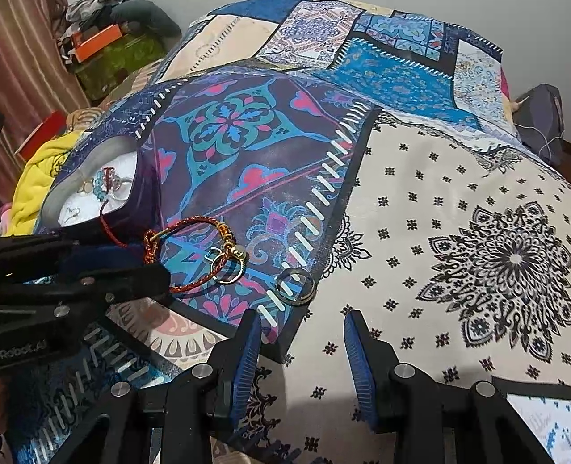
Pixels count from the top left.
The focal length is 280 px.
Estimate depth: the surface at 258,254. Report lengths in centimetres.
16.5 centimetres.
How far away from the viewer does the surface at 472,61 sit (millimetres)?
404 millimetres.
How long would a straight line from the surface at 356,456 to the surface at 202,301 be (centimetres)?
11.2 centimetres.
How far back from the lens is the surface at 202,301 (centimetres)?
14.8 centimetres.
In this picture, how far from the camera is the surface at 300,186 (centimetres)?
17.7 centimetres.
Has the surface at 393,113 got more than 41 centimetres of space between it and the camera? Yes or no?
No.
